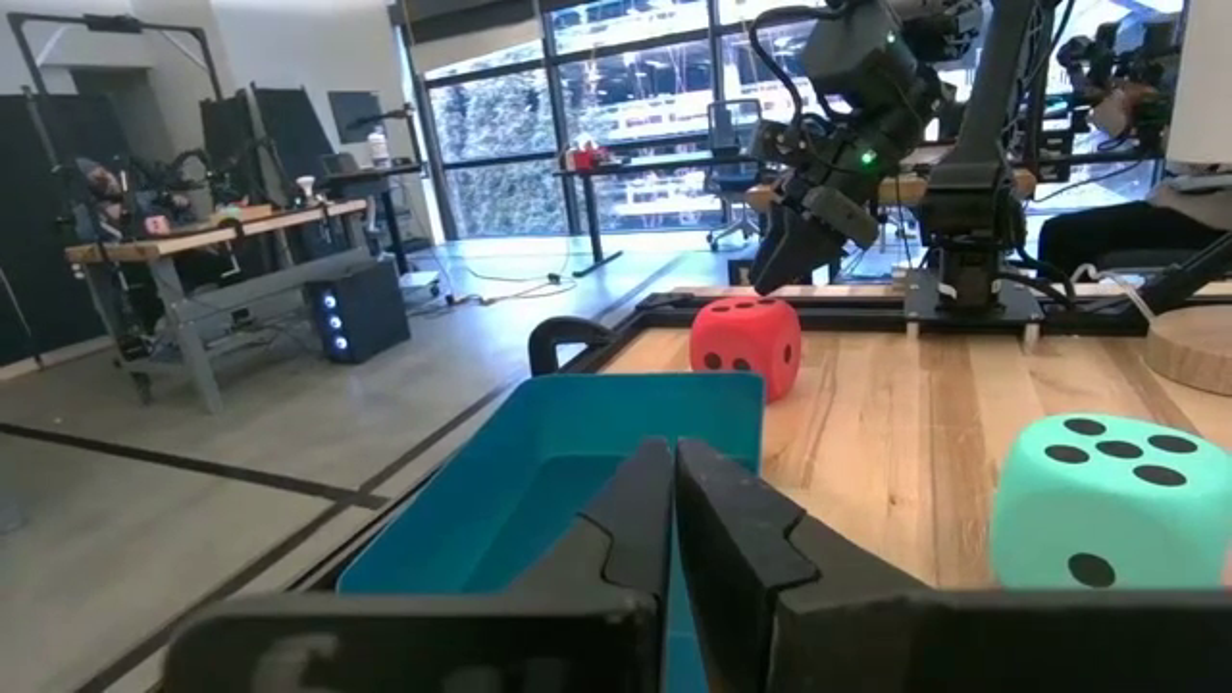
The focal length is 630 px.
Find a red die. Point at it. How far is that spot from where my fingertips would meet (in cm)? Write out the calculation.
Where the fingertips would meet: pixel (677, 461), depth ~ 11.0 cm
Red die: pixel (745, 328), depth ~ 53.6 cm
Forward = object depth - fingertip depth = 53.6 - 11.0 = 42.6 cm
Right of the fingertips ~ 9.8 cm
Down from the fingertips ~ -4.0 cm
Total distance = sqrt(forward**2 + right**2 + down**2) = sqrt(42.6**2 + 9.8**2 + (-4.0)**2) = 43.9 cm
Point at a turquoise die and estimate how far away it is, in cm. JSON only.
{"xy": [1113, 491], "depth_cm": 25.9}
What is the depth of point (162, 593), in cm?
176.9
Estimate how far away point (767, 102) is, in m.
4.06
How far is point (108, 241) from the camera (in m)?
2.92
